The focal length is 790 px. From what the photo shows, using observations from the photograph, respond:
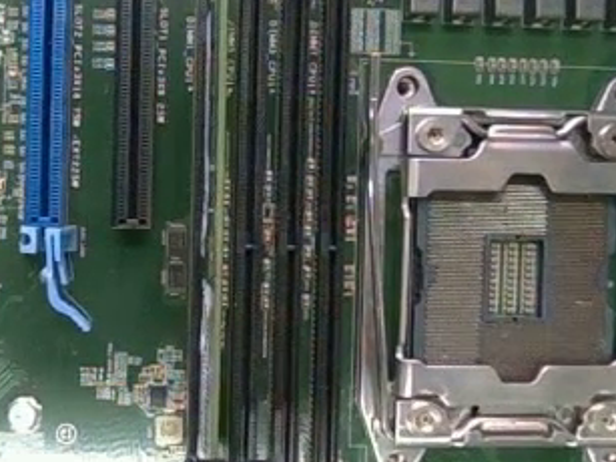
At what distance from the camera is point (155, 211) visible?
0.635 feet

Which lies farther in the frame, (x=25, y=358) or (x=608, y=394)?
(x=608, y=394)

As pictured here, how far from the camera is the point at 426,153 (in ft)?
0.659

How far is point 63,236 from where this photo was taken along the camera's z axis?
7.07 inches

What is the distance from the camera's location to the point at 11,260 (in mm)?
187

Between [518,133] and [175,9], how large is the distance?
90 millimetres

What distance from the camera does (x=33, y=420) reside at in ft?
0.619

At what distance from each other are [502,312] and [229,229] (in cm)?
7.2

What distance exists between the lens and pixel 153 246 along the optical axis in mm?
194

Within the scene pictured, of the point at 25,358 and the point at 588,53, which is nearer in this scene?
the point at 25,358

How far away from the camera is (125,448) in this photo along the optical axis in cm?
19.3

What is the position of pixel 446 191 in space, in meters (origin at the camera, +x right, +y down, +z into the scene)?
(0.033, -0.010, 0.200)

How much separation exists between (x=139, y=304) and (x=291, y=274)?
3.9 cm

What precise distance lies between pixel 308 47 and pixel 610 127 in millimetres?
78

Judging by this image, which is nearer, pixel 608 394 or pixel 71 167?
pixel 71 167

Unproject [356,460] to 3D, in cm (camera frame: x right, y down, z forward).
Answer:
(1.2, 5.8, 20.4)

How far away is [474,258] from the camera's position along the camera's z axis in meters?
0.206

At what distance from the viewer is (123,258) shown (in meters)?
0.192

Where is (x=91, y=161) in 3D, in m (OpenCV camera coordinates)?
(-0.053, -0.017, 0.191)

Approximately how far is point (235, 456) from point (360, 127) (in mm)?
88

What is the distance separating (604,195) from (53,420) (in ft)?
0.491
